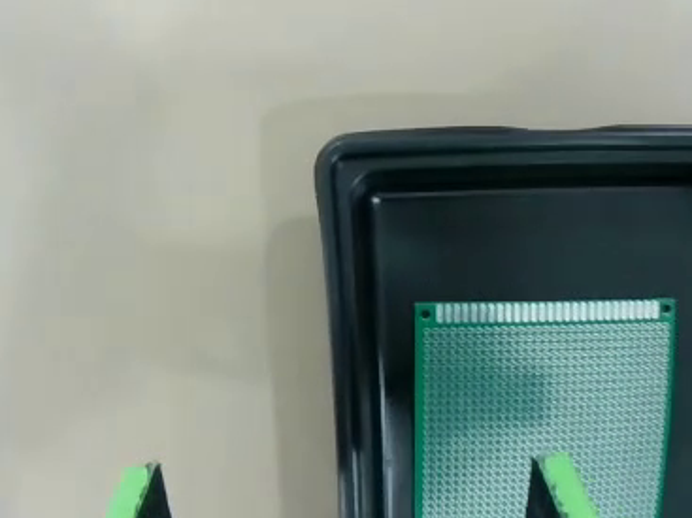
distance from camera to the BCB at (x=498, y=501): 8 in.
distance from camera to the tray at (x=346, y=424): 7 in.
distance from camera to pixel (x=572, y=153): 6 in.
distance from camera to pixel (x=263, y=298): 8 in.
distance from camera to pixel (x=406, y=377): 8 in.
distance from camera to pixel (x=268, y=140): 8 in.
